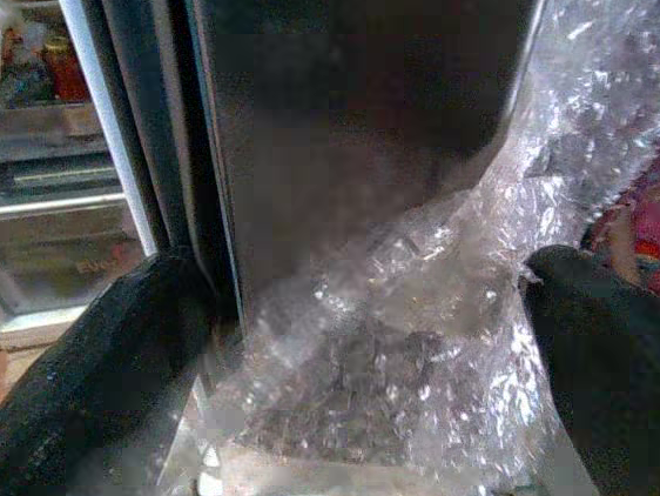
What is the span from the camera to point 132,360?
0.067 meters

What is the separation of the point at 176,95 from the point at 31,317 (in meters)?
0.951

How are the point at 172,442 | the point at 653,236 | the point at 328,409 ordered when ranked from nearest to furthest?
the point at 172,442 < the point at 328,409 < the point at 653,236

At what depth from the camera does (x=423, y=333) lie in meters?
0.099

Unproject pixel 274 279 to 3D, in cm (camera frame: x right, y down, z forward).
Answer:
(-1.0, 0.6, 8.9)

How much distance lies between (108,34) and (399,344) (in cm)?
7.5

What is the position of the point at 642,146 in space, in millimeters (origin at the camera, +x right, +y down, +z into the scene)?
(82, -27, 124)

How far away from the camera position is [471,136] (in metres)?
0.076

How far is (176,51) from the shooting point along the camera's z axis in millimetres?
66

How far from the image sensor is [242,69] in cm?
6.3

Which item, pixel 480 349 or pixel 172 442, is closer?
pixel 172 442

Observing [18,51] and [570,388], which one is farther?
[18,51]

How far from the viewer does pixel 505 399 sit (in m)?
0.116

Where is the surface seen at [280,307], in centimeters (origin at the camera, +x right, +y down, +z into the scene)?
(-1.0, 1.1, 9.2)

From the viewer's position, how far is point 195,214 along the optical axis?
8.3cm

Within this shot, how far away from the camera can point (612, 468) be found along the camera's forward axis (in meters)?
0.073

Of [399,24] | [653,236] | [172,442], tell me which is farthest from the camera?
[653,236]

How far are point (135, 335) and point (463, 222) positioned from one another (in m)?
0.059

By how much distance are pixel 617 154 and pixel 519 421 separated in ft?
0.239

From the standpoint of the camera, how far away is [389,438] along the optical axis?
11.2 centimetres

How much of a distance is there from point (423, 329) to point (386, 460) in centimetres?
3.9

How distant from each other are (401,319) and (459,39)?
0.173ft

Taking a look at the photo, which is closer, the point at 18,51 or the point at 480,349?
the point at 480,349
